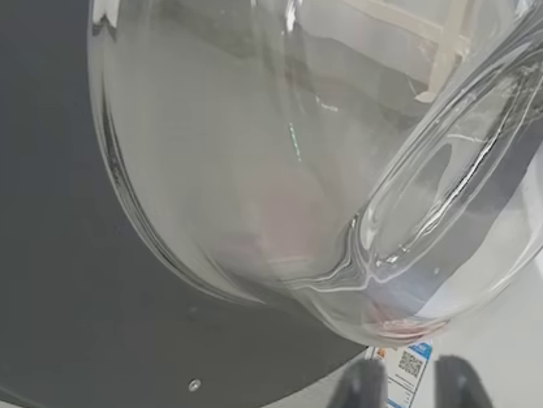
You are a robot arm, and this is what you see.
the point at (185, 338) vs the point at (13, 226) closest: The point at (13, 226)
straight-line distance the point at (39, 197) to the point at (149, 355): 11.3 cm
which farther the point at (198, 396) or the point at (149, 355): The point at (198, 396)
